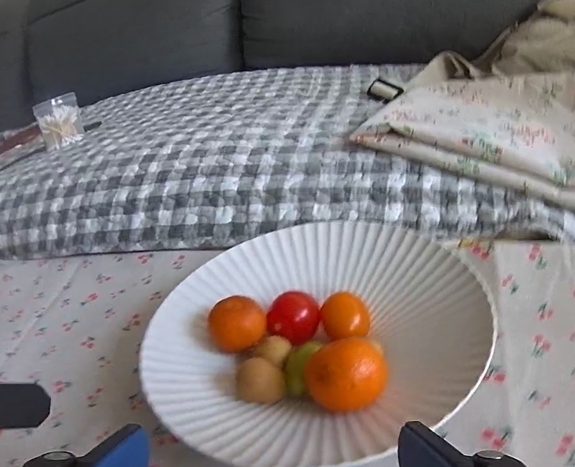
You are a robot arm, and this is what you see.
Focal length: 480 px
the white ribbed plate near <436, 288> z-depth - 297 mm
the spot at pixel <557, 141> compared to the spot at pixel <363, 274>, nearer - The spot at pixel <363, 274>
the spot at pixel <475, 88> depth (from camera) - 528 mm
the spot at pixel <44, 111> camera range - 663 mm
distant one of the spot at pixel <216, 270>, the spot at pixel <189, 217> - The spot at pixel <189, 217>
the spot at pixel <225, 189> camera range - 450 mm
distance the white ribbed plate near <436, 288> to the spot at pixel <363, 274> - 57 mm
